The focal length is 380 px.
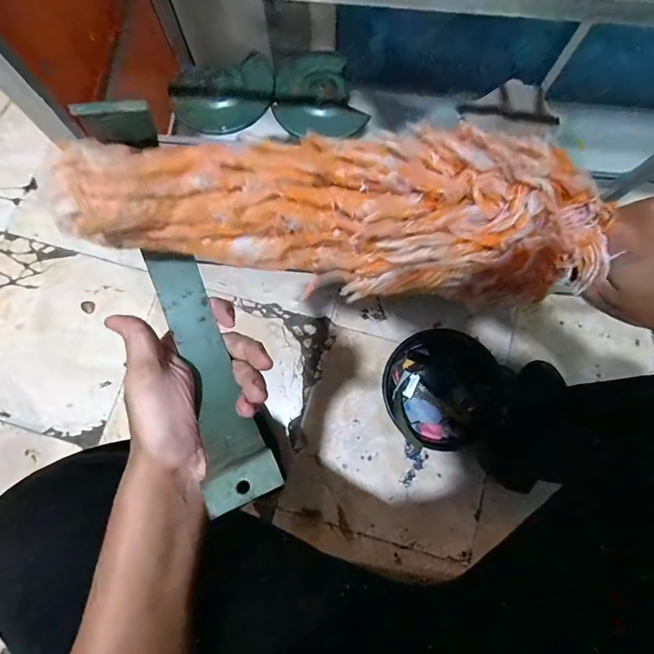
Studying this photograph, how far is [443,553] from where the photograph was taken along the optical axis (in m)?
0.776

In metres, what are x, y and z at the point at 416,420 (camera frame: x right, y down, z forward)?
(0.186, 0.193, 0.793)

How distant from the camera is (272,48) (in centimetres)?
77.9

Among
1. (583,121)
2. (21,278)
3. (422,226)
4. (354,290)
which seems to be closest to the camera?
(422,226)

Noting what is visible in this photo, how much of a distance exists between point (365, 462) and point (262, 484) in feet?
2.247

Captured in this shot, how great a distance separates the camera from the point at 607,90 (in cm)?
72.8

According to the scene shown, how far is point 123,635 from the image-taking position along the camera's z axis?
240 millimetres

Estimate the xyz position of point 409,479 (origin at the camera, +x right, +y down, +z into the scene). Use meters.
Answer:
(0.173, 0.321, 0.807)

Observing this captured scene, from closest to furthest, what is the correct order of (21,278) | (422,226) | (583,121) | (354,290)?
(422,226)
(354,290)
(583,121)
(21,278)

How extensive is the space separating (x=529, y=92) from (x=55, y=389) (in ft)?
3.416

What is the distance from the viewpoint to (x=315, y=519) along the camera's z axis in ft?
2.559

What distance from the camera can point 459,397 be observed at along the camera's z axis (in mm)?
787

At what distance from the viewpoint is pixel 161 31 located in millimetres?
587

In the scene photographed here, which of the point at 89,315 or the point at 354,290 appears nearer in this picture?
the point at 354,290

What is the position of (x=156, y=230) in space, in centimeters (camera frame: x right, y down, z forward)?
(-9.9, -5.6, 22.4)

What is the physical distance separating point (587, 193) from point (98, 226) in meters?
0.294

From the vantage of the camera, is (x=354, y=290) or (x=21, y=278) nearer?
(x=354, y=290)

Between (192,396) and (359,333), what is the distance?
627 millimetres

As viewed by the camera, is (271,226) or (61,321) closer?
(271,226)

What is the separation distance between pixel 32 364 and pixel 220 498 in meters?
0.918

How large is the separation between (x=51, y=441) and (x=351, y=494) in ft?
2.156

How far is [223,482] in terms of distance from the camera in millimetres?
168

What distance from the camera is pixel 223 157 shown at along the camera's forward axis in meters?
0.220
